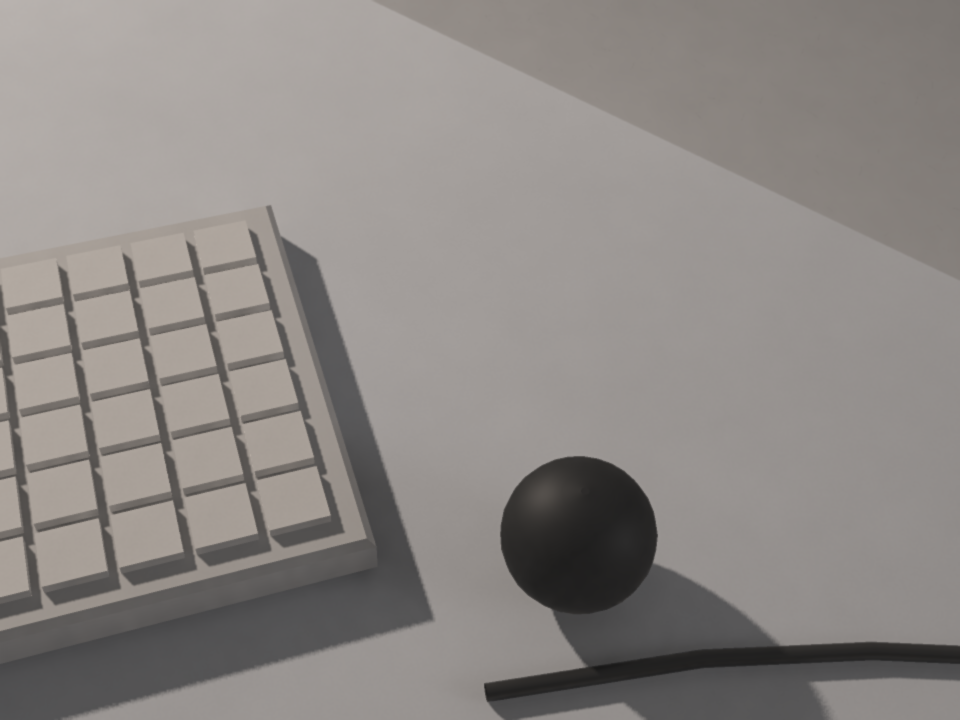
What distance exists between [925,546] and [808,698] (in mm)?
59

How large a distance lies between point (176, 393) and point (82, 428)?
26 millimetres

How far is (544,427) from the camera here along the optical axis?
1.280ft

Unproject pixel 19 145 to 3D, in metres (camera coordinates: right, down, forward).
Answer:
(-0.156, -0.073, 0.459)

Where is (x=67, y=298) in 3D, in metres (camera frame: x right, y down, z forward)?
(-0.121, -0.018, 0.398)

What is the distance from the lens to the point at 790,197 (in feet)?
5.411

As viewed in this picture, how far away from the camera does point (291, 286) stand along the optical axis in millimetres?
404

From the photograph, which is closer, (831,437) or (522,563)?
(522,563)

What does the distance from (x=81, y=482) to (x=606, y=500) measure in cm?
13.7

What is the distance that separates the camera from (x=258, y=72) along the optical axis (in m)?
0.486

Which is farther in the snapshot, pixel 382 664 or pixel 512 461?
pixel 512 461

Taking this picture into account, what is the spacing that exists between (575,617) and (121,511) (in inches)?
4.76

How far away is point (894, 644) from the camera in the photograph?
344 mm

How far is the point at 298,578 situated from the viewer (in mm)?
350

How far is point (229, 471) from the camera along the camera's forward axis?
357 mm

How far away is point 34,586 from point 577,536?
0.136m

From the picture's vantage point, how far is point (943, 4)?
1902 mm

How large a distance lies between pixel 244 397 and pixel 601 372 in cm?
10.6

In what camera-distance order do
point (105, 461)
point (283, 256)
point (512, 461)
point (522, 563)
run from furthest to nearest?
point (283, 256) > point (512, 461) > point (105, 461) > point (522, 563)

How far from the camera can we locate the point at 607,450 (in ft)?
1.265

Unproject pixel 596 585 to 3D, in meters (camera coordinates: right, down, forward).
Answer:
(0.028, 0.054, 0.327)

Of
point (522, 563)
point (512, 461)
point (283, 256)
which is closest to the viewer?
point (522, 563)

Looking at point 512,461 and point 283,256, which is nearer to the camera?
point 512,461
